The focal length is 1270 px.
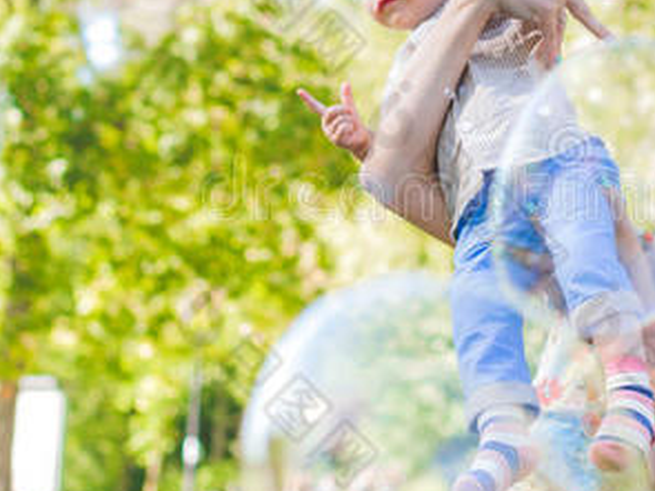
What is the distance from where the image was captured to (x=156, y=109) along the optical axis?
8749 mm

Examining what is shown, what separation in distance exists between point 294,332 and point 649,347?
0.71 m

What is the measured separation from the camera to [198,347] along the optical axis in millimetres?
10210

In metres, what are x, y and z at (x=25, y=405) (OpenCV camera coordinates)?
(-3.76, 1.99, 16.56)

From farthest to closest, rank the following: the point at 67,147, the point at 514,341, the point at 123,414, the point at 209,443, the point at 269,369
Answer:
the point at 123,414 → the point at 67,147 → the point at 209,443 → the point at 269,369 → the point at 514,341

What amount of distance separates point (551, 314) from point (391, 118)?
1.14 feet

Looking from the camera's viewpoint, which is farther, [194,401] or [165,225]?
[194,401]

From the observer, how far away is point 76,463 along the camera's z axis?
101 ft

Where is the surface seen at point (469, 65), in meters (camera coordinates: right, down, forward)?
(0.20, -0.25, 1.77)

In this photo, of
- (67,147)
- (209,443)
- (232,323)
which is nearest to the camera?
(209,443)

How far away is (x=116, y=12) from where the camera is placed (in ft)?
31.2

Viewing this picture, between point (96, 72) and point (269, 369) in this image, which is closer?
point (269, 369)

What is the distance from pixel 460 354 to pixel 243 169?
7.34 m

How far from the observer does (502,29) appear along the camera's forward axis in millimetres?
1756

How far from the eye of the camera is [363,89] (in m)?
12.9

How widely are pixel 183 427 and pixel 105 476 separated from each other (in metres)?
14.2

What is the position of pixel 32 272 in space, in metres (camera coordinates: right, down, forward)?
(-1.98, 0.17, 8.85)

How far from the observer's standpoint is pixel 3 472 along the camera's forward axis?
1037 cm

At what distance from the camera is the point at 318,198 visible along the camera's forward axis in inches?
372

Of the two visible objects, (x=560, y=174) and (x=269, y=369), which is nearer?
(x=560, y=174)

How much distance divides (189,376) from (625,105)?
34.0ft

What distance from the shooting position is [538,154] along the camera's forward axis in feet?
5.38

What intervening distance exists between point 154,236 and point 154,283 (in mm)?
381
